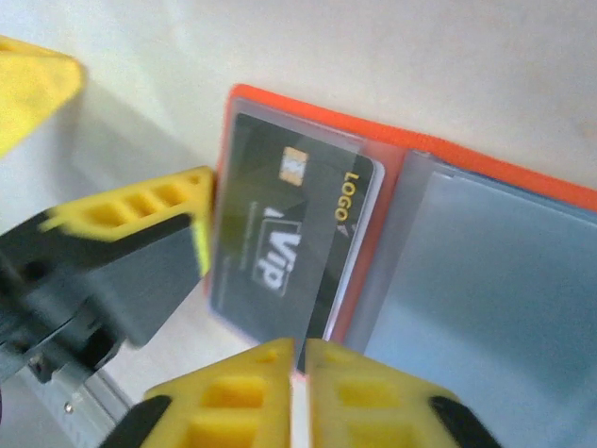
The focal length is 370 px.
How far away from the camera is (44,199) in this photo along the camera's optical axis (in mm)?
243

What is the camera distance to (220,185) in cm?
14.9

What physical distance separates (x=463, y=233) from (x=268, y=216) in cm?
6.7

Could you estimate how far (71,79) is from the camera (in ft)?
0.59

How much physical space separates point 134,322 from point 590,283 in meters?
0.13

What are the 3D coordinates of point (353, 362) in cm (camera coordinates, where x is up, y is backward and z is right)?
(-2.9, -7.7, 1.1)

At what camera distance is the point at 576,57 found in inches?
3.31

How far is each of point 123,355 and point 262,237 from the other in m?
0.16

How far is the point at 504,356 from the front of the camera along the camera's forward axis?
0.352 ft

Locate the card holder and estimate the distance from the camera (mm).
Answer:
[307, 115], 123 mm

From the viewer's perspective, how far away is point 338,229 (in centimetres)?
12.6

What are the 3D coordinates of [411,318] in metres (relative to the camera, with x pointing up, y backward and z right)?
(-0.031, -0.121, 0.037)

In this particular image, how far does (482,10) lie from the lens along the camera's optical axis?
0.299 ft

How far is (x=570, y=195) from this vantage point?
9.1 centimetres

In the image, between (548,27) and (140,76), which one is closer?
(548,27)

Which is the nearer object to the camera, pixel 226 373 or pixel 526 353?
pixel 226 373

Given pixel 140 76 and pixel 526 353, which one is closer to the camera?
pixel 526 353

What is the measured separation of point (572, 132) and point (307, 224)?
7.9cm
